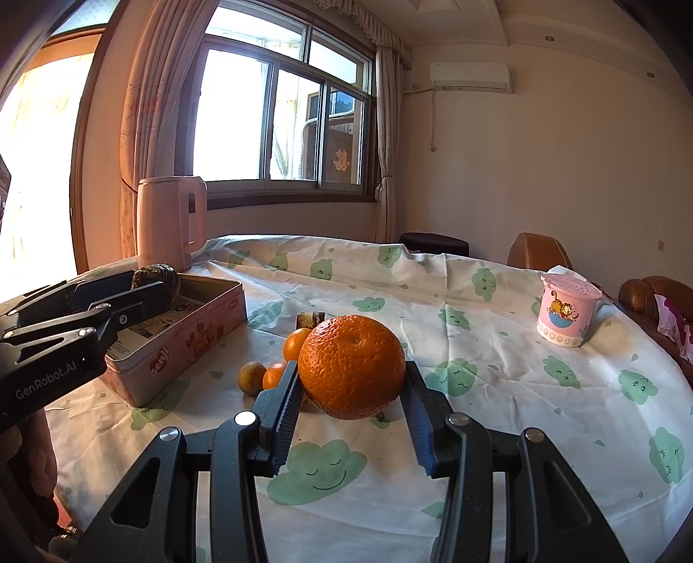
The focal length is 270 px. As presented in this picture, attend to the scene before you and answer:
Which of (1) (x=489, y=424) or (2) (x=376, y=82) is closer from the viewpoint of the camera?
(1) (x=489, y=424)

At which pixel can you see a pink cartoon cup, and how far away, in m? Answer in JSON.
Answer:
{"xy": [565, 314], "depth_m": 0.270}

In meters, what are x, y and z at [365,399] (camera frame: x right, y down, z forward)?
(0.006, 0.037, 0.092)

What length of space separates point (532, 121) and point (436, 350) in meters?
2.556

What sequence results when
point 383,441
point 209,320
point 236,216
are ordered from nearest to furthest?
point 383,441 → point 209,320 → point 236,216

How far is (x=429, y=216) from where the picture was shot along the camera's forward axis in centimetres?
242.4

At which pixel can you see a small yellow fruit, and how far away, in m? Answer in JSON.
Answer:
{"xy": [252, 376], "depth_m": 0.196}

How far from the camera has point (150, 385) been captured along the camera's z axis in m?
0.170

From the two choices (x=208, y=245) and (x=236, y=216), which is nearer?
(x=208, y=245)

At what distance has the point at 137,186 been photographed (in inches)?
29.63

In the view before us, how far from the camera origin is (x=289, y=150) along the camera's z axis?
5.270 feet

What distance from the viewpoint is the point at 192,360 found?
227 mm

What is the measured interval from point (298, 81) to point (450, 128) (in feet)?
4.776

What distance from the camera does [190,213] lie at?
493mm

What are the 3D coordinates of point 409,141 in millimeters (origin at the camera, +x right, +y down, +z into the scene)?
(598, -1575, 2286)

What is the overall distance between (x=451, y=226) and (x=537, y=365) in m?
2.340

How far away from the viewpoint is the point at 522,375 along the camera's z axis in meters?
0.232

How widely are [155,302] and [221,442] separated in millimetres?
100

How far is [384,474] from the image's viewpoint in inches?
5.49
